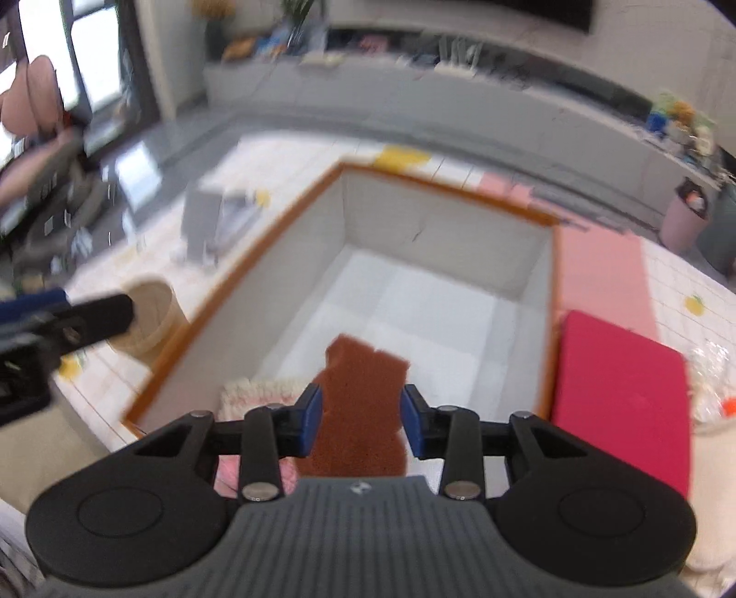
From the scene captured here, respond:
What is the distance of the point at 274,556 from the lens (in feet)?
0.14

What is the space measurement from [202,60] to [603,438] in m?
2.73

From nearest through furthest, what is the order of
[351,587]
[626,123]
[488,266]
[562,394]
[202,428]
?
[351,587] → [202,428] → [562,394] → [488,266] → [626,123]

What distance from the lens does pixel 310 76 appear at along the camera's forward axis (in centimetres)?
151.4

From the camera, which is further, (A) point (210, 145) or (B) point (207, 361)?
(A) point (210, 145)

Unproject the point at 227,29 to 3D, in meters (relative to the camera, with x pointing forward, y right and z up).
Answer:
(1.564, -0.880, 1.829)

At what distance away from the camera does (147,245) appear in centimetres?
39.9

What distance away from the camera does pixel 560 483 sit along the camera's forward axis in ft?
0.17

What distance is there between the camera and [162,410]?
177 mm

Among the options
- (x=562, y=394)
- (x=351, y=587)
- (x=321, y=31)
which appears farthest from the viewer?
(x=321, y=31)

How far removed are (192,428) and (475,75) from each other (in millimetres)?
1711

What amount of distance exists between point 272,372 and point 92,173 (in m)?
1.62

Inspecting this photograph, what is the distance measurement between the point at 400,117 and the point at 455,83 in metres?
0.35

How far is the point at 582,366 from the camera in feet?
0.56

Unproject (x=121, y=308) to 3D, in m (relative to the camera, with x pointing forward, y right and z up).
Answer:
(0.106, -0.090, 0.000)

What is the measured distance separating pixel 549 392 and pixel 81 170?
1831mm

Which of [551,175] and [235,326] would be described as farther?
[551,175]

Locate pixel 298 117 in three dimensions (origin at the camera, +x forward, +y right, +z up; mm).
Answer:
(1604, -338, 1013)

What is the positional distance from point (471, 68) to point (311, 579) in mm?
1850

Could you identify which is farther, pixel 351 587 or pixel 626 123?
pixel 626 123

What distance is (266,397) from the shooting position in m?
0.23

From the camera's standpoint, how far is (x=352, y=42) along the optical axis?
1496mm

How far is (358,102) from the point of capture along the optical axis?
154.2cm
